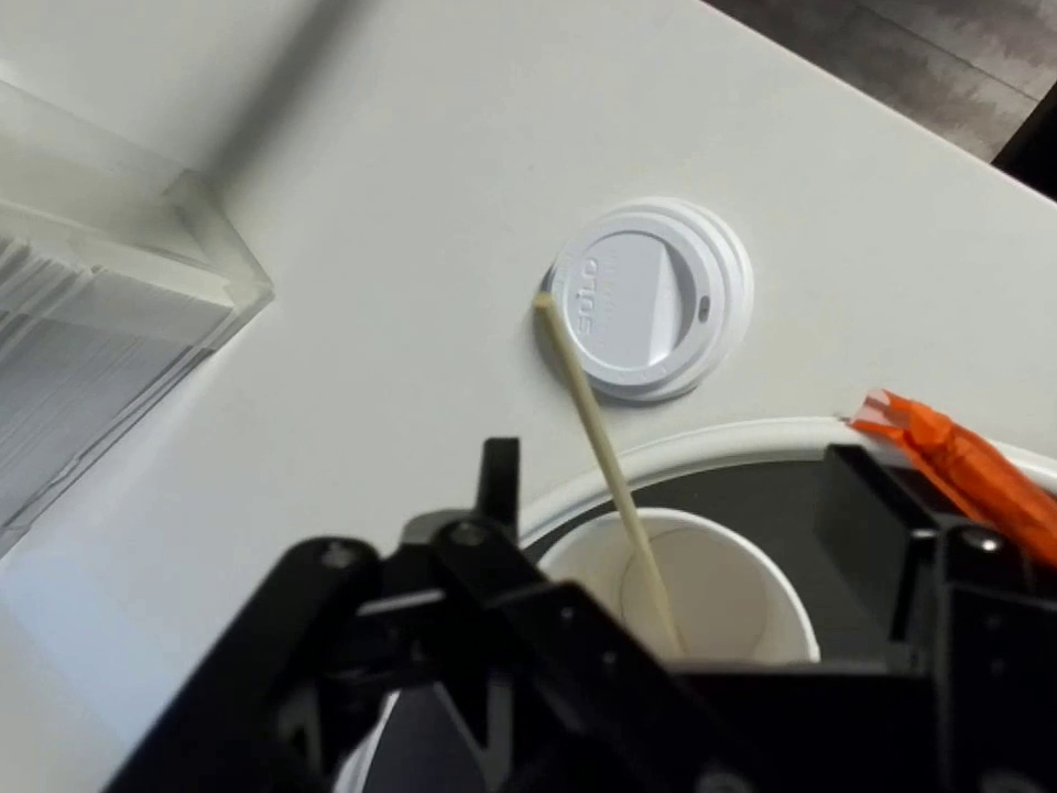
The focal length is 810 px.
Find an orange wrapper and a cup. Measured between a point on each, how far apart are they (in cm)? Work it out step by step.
Orange wrapper: at (952, 455), depth ≈ 30.4 cm
Cup: at (738, 609), depth ≈ 23.7 cm
Gap across the image ≈ 10.7 cm
Depth gap = 30.4 − 23.7 = 6.7 cm
Total distance = √(gap across the image² + depth gap²) = √(10.7² + 6.7²) = 12.6 cm
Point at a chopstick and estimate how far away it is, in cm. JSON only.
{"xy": [634, 538], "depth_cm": 24.0}
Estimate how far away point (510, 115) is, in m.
0.41
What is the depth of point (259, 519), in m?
0.43
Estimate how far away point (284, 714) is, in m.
0.09
